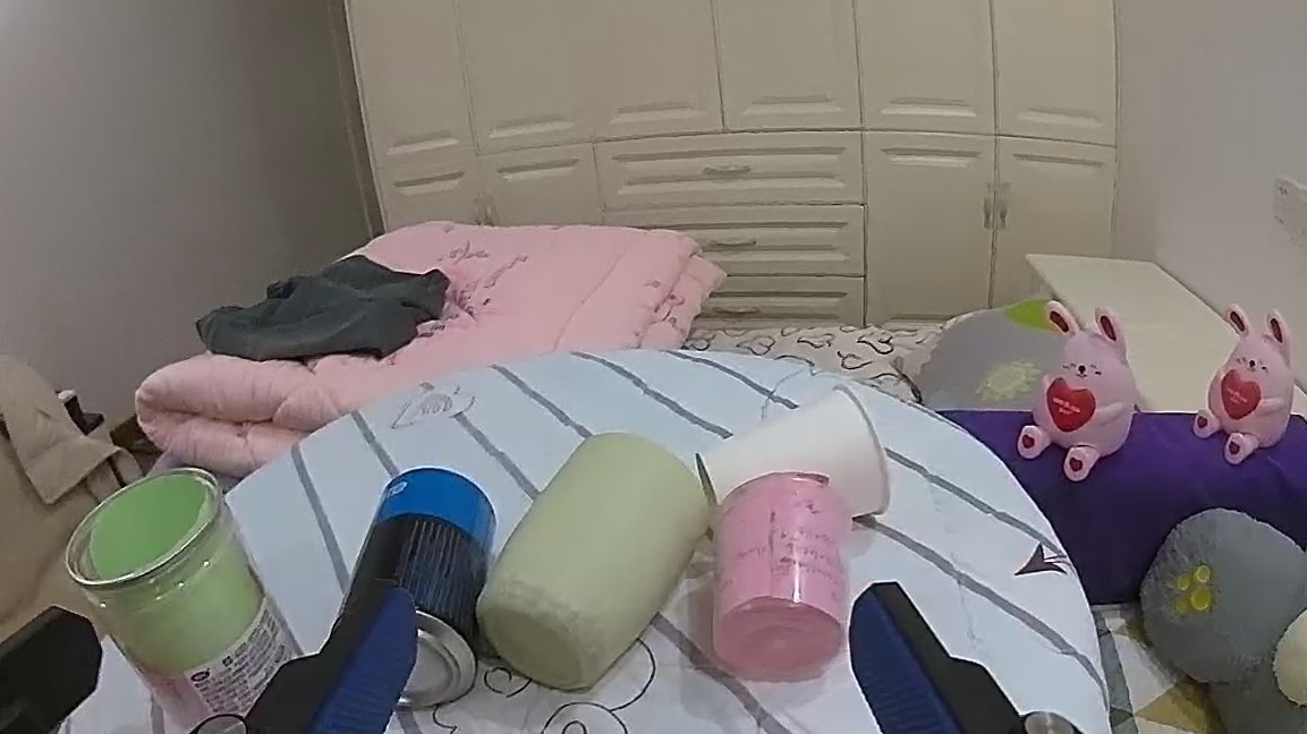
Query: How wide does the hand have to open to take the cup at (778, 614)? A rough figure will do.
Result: About 5cm.
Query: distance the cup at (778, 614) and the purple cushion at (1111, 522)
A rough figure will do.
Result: About 57cm.
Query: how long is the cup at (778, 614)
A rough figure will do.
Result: About 9cm.
